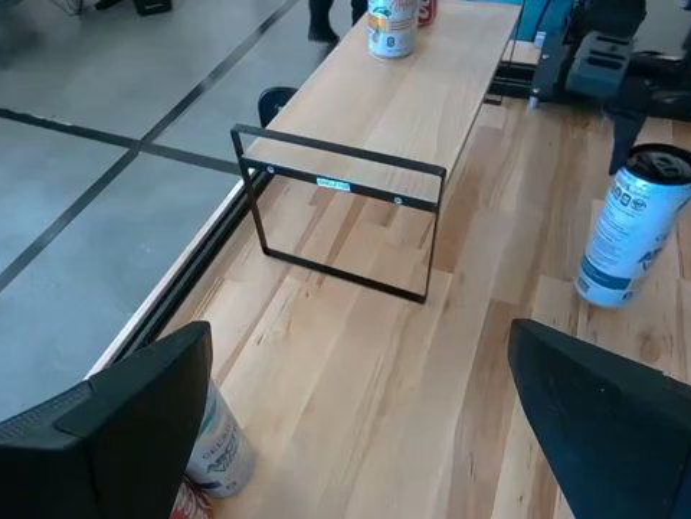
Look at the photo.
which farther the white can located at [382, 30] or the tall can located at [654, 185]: The white can
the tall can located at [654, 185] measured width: 59 millimeters
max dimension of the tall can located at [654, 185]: 159 millimeters
